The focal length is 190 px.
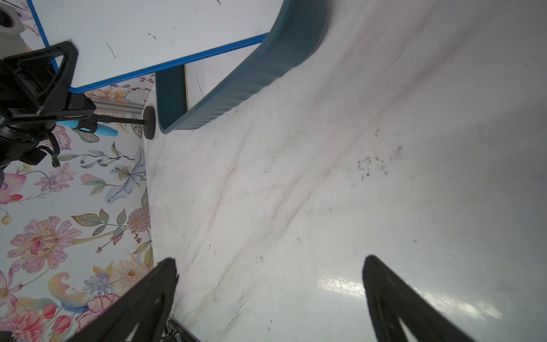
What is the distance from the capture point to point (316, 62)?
201 mm

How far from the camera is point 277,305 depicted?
0.816ft

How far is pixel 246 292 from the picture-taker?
29.7cm

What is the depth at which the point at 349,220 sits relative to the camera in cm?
17.9

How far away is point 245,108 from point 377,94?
0.593 feet

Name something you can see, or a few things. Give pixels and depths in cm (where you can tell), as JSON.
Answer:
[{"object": "tilted board", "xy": [148, 26], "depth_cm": 19.9}, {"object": "box", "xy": [237, 88]}]

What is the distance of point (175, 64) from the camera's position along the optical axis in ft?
0.679

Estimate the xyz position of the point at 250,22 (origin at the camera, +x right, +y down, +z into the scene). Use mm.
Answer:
(-16, -123, 177)

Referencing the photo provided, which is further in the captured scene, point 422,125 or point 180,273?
point 180,273

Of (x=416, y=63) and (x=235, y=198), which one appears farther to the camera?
(x=235, y=198)

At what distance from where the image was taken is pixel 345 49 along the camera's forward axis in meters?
0.180

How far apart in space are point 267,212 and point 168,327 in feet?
1.733

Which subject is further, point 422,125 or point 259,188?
point 259,188

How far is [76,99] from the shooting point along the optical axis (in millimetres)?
254

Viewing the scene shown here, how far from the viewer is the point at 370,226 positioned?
0.165 m

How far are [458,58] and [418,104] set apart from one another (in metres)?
0.032

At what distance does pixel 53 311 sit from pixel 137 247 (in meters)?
0.244

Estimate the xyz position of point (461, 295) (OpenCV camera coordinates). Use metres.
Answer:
(0.128, 0.081, 0.126)
